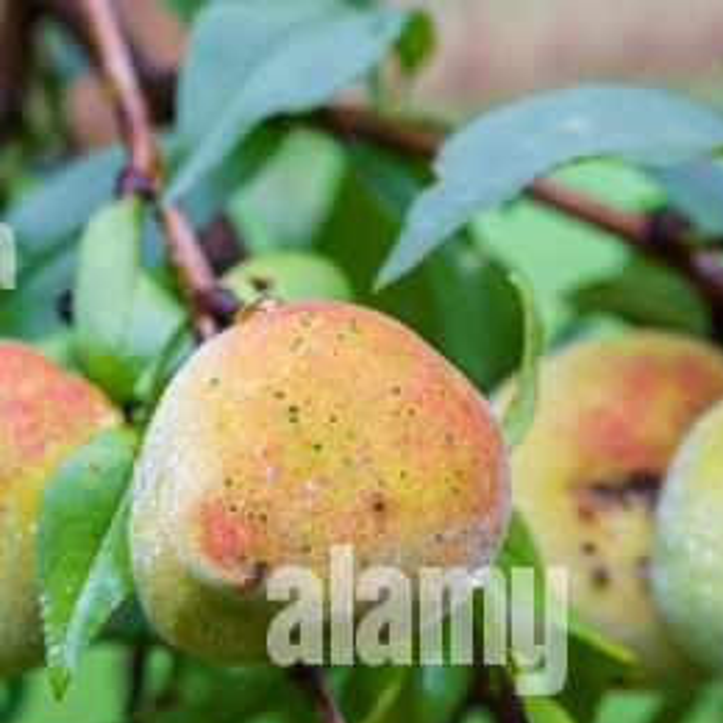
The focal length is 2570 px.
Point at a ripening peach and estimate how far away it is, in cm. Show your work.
Position in the image: (307, 471)
Opposite edges: (134, 554), (474, 390)
Size in the image = √((474 - 134)² + (554 - 390)²) = 377 px
Physical size ≈ 5.9 cm
Distance = focal length · physical size / size in the image = 2570 · 5.9 / 377 = 40.2 cm
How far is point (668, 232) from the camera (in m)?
0.57
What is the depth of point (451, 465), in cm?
40.6
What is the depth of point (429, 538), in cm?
40.4
